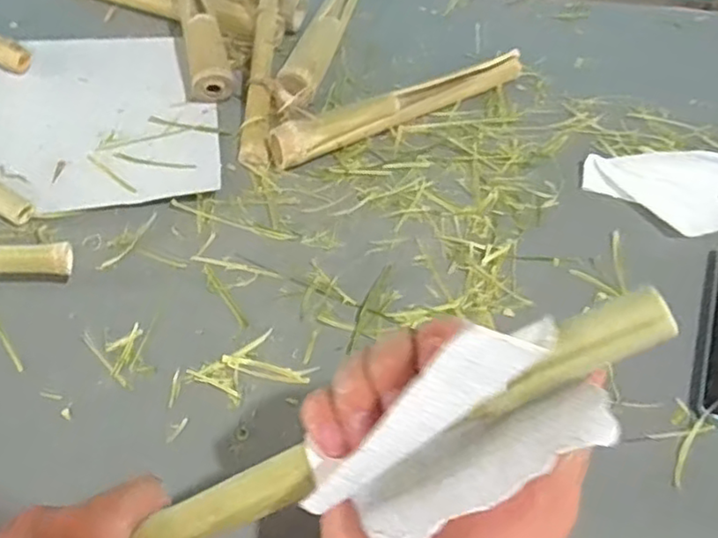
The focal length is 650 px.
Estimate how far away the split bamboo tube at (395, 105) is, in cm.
55.9
